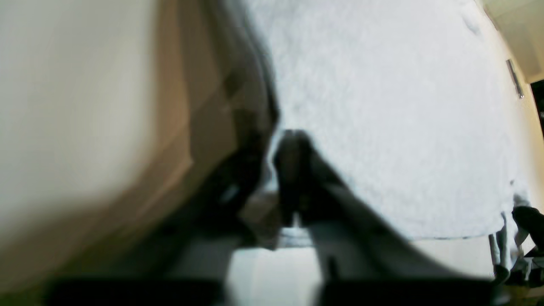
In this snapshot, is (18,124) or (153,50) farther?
(153,50)

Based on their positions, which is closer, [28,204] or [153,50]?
[28,204]

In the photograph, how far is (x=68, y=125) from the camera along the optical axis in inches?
2.86

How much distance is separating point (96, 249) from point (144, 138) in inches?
1.54

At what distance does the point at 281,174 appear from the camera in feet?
0.32

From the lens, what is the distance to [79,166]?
0.07m

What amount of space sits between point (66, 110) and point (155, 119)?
0.085 ft

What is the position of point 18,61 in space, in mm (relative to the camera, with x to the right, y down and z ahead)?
(-79, -29, 68)

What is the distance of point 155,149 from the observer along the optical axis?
0.09m

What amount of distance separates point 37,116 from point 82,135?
1.2cm

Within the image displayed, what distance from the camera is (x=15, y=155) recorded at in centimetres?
6.5

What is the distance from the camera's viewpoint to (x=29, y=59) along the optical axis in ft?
0.23

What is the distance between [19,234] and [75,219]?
1.3cm

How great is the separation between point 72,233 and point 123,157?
27mm

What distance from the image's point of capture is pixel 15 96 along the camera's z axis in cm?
6.7

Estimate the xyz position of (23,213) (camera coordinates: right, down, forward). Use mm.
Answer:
(-73, 17, 65)

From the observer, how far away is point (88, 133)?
0.247 ft

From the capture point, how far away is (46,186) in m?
0.07

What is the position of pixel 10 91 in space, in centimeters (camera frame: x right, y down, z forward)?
(-7.9, -1.9, 6.7)

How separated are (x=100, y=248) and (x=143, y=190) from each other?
0.02 metres
